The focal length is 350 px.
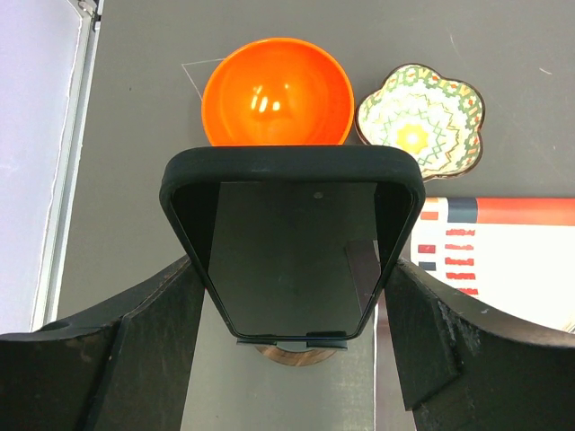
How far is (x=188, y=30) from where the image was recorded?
0.343 meters

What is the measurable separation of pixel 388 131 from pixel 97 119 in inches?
10.61

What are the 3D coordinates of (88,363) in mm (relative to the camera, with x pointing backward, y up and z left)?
(-64, -27, 37)

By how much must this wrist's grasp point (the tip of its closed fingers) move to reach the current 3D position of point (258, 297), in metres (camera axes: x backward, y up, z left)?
(-0.001, -0.016, 0.015)

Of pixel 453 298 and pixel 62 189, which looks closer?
pixel 453 298

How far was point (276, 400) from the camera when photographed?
27.3 centimetres

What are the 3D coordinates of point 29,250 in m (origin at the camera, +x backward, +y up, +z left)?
(-0.317, -0.032, 0.240)

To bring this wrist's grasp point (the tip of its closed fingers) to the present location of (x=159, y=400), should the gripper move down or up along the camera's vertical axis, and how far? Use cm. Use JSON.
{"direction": "down", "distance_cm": 3.2}

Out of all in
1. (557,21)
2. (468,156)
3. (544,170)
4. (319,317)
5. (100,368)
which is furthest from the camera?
(557,21)

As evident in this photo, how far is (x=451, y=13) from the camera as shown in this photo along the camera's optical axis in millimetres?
330

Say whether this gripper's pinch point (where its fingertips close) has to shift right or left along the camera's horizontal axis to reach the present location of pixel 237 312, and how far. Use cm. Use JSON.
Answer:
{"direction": "left", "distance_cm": 2.7}

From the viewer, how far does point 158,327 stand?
0.095 m

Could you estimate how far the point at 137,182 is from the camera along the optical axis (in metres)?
0.315

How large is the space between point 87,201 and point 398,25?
33.2 cm

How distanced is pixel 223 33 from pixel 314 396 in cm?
33.7

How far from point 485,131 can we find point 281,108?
7.07 inches

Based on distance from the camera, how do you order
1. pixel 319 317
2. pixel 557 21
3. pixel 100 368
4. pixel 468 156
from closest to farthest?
pixel 100 368 → pixel 319 317 → pixel 468 156 → pixel 557 21

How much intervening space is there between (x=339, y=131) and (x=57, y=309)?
277mm

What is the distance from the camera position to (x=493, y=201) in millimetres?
285

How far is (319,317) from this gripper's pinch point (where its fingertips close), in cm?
4.2

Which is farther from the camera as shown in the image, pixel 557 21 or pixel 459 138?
pixel 557 21

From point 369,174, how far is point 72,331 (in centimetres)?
7.1

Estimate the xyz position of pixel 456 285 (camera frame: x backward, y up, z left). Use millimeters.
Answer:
(-280, -55, -132)

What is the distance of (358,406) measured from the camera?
26.9cm

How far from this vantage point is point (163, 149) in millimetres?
319

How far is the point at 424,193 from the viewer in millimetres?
89
